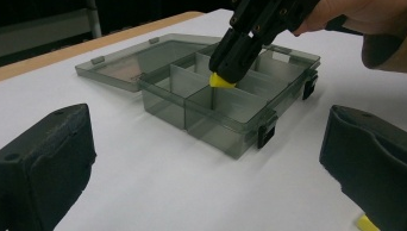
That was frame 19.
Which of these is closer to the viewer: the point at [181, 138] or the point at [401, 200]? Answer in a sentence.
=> Pretty sure it's the point at [401, 200].
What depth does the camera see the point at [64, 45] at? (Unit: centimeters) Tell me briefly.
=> Looks like 163.9 cm.
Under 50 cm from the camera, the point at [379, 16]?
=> yes
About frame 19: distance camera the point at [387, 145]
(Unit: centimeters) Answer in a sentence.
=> It's about 7.1 cm away.
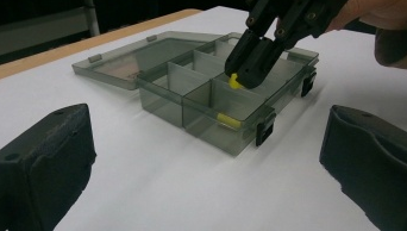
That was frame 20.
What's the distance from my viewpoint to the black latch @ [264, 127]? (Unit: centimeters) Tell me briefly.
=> Roughly 23.5 cm.
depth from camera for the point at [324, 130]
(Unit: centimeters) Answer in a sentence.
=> I'd estimate 27.5 cm.
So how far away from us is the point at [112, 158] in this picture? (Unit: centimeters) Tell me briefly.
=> Looks like 22.5 cm.
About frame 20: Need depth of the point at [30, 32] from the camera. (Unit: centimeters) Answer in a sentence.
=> Its depth is about 143.9 cm.
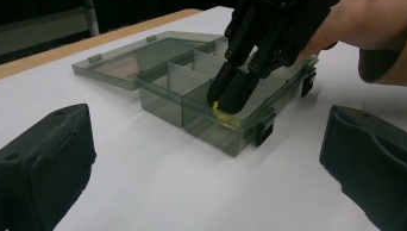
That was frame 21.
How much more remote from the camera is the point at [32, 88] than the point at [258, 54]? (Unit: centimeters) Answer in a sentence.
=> My estimate is 10.1 cm.
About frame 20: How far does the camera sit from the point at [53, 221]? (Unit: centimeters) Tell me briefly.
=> 6.6 cm from the camera.
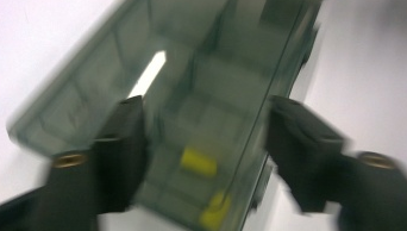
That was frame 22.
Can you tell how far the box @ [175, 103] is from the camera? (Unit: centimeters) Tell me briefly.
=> 19.8 cm or so.
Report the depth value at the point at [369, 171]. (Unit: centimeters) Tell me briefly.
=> Maybe 7.1 cm.
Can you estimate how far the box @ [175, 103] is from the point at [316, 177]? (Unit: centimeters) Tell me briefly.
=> Roughly 13.5 cm.
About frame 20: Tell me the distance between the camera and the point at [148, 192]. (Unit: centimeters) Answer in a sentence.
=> I'd say 19.7 cm.
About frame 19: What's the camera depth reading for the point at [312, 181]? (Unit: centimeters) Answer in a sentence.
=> It's 22.0 cm away.
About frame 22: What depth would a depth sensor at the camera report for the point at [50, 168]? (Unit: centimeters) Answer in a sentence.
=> The camera is 6.8 cm from the point at [50, 168].
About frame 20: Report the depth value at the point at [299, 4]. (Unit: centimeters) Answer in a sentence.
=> It's 19.4 cm away.
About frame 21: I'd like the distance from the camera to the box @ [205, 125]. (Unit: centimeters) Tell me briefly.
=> Maybe 23.9 cm.
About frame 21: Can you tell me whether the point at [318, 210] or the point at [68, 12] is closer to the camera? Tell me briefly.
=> The point at [318, 210], I think.
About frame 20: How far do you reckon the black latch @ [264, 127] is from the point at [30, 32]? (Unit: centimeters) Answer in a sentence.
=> The distance is about 167.4 cm.
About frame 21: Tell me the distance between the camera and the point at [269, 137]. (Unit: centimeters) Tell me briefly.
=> 26.0 cm, roughly.
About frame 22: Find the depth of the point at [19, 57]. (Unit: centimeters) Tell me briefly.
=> Approximately 20.7 cm.
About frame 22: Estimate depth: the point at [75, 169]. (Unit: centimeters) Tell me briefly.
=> 6.8 cm or so.
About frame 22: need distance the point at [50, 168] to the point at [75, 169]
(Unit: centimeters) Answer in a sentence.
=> It comes to 0.7 cm.
